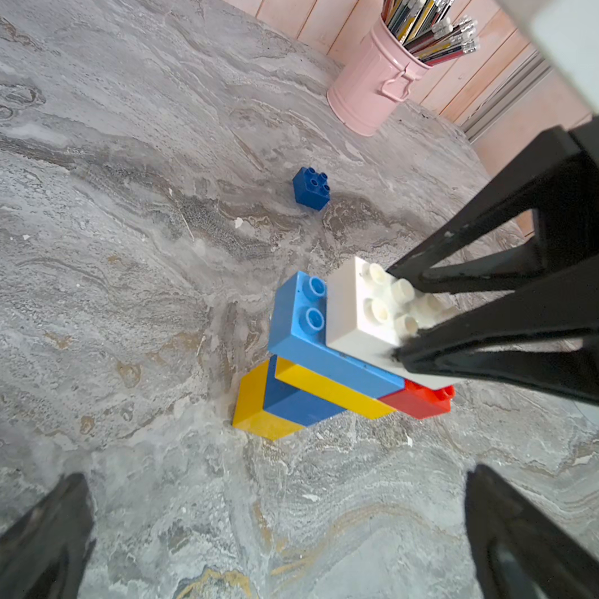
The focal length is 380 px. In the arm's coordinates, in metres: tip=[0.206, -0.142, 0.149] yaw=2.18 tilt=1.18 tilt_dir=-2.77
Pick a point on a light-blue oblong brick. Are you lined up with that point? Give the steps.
Light-blue oblong brick: pixel (301, 322)
Spot straight below the gripper: (143, 529)
Error right in the image: about 0.019 m
Error up in the image: about 0.055 m
Image right, in the arm's axes = (cos(yaw), sin(yaw)) = (cos(2.18), sin(2.18)) = (-0.572, 0.820)
Image up, in the arm's axes = (-sin(yaw), cos(yaw)) = (-0.820, -0.572)
Move = error right * image right + error up * image up = 0.019 * (-0.572, 0.820) + 0.055 * (-0.820, -0.572) = (-0.056, -0.016) m
New position = tip + move = (0.206, -0.142) + (-0.056, -0.016) = (0.150, -0.158) m
Distance to move = sqrt((-0.056)^2 + (-0.016)^2) = 0.058 m
Lined up (within 0.02 m)? 0.058 >= 0.02, so no
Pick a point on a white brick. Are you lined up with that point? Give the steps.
White brick: pixel (358, 305)
Spot straight below the gripper: (143, 529)
Error right in the image: about 0.029 m
Error up in the image: about 0.054 m
Image right, in the arm's axes = (cos(yaw), sin(yaw)) = (cos(2.18), sin(2.18)) = (-0.572, 0.820)
Image up, in the arm's axes = (-sin(yaw), cos(yaw)) = (-0.820, -0.572)
Move = error right * image right + error up * image up = 0.029 * (-0.572, 0.820) + 0.054 * (-0.820, -0.572) = (-0.061, -0.007) m
New position = tip + move = (0.206, -0.142) + (-0.061, -0.007) = (0.145, -0.149) m
Distance to move = sqrt((-0.061)^2 + (-0.007)^2) = 0.061 m
Lined up (within 0.02 m)? 0.061 >= 0.02, so no
